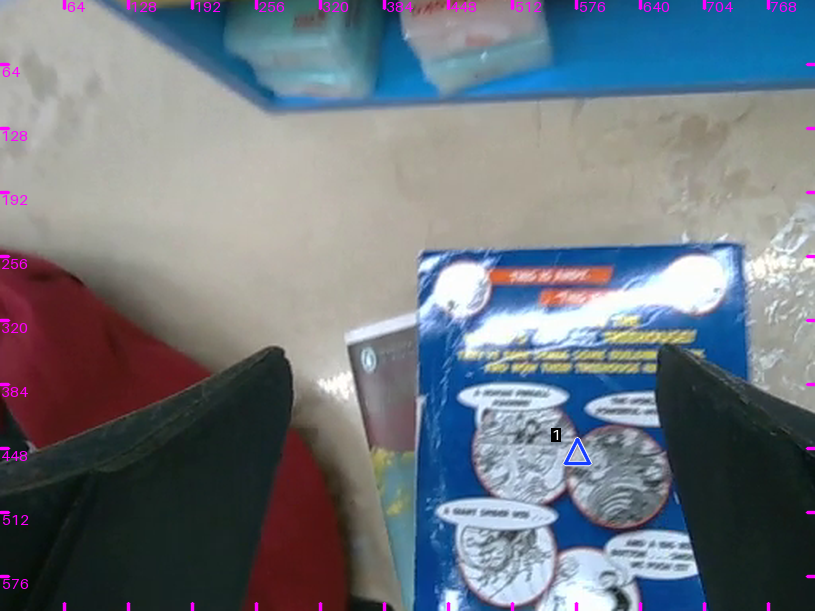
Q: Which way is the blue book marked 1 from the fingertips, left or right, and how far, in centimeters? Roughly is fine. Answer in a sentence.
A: In the left-right direction, the blue book marked 1 is displaced from the claw by 4 cm to the right.
